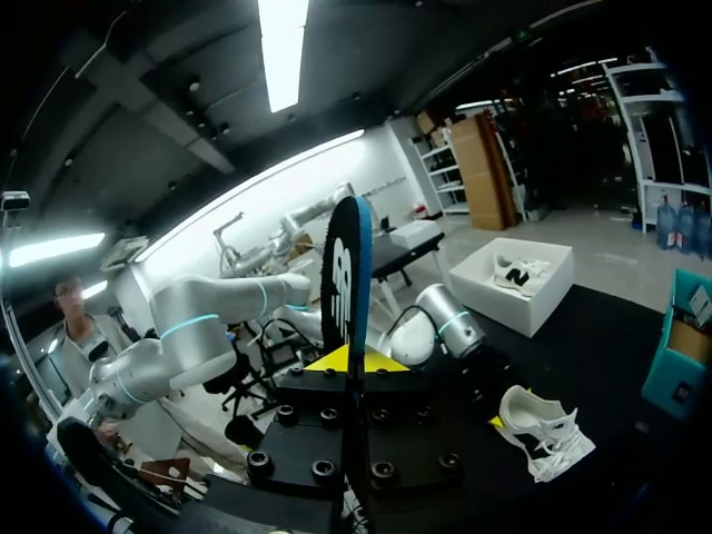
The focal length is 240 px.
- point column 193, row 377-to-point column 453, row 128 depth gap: 2.88 metres
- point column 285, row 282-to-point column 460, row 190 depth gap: 4.15 metres
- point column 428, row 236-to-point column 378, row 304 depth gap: 1.02 metres
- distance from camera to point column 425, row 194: 5.04 metres
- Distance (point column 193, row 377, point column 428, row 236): 1.76 metres
